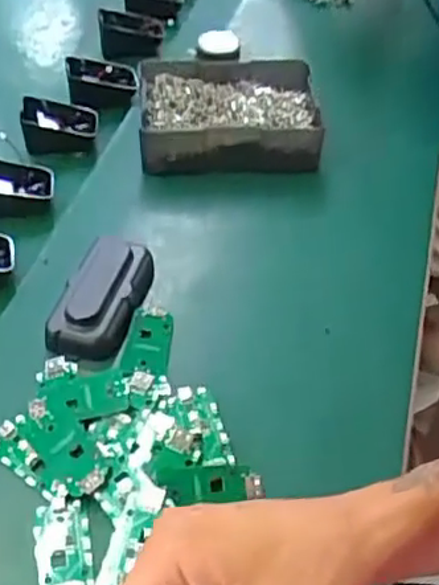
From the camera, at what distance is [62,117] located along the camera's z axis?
0.69 m

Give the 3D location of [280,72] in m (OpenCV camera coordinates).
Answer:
(0.058, -0.207, 0.711)

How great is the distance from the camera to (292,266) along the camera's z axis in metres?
0.69

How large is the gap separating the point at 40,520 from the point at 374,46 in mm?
648

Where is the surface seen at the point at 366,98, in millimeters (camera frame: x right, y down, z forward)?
(162, -212, 827)

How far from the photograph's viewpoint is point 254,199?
653 millimetres

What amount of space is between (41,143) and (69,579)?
1.344 feet

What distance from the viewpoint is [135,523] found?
0.41 metres

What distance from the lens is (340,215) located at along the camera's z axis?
0.69m

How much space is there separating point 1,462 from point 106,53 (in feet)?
1.72

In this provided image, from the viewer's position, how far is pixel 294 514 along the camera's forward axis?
0.30 meters

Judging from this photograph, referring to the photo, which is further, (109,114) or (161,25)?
(161,25)

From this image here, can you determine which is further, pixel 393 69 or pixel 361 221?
pixel 393 69

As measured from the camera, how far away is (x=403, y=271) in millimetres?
750

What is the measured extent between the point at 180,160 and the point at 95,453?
11.81 inches

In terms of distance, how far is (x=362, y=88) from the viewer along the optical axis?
32.66 inches

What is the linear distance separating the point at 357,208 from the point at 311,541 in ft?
1.47

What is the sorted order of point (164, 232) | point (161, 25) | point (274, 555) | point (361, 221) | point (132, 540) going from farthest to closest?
point (161, 25) > point (361, 221) > point (164, 232) > point (132, 540) > point (274, 555)

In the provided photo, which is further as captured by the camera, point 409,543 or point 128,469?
point 128,469

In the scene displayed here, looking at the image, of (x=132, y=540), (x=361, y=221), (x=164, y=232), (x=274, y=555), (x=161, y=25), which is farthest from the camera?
(x=161, y=25)

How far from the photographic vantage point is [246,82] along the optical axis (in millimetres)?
715

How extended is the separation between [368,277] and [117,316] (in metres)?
0.31

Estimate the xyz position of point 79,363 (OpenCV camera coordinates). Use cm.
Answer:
(-9.6, 4.9, 50.3)
